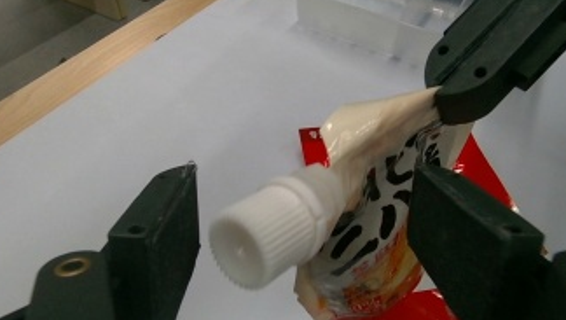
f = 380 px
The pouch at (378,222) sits 0.122 m from the camera.
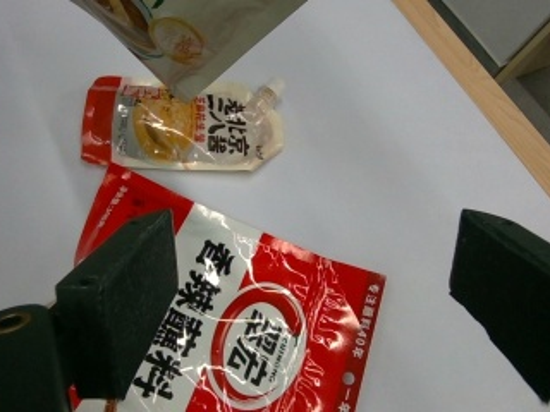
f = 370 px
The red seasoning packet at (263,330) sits 0.261 m from the camera.
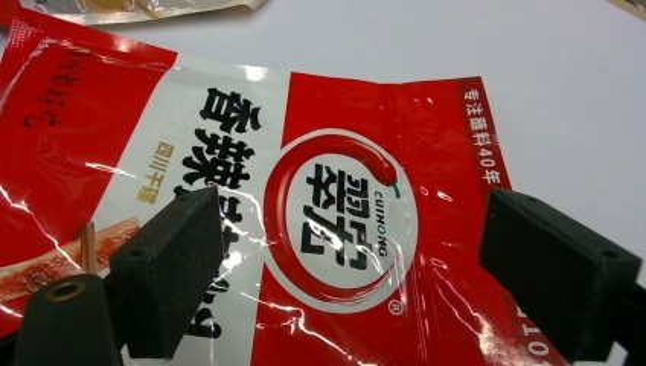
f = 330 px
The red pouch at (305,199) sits 0.136 m from the camera.
